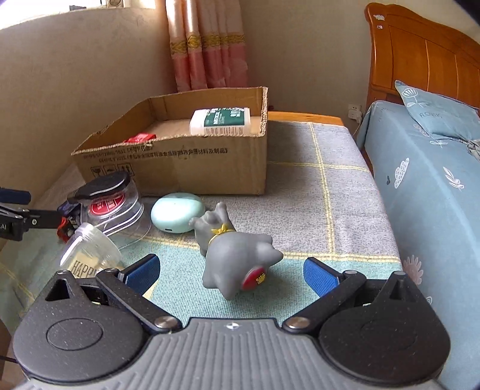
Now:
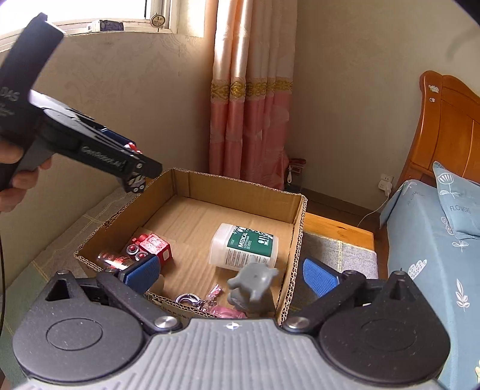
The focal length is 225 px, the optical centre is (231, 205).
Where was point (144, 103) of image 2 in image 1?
[115, 64]
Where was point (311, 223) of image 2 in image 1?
[280, 116]
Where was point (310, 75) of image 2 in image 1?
[260, 28]
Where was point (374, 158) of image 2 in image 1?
[337, 91]
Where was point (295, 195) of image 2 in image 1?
[257, 88]
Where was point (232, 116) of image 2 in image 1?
[194, 66]
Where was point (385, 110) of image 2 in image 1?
[338, 45]
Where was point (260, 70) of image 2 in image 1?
[211, 25]
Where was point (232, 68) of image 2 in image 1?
[185, 25]
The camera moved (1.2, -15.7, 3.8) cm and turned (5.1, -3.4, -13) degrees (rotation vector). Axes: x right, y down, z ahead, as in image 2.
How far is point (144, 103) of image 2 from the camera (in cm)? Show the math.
In image 1: (115, 64)
Lens distortion: too large to triangulate
Estimated depth: about 47.9 cm
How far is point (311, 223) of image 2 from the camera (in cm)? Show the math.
In image 1: (280, 116)
Lens distortion: too large to triangulate
Estimated depth: about 41.9 cm
